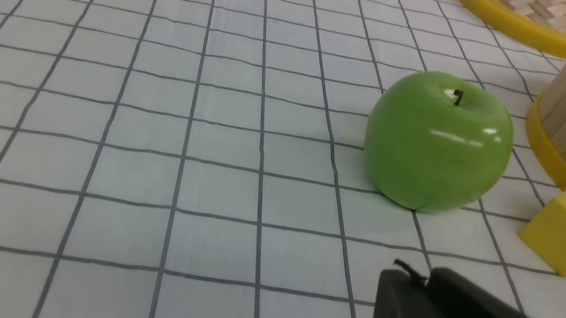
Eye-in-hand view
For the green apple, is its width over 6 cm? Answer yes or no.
Yes
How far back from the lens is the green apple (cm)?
25.8 cm
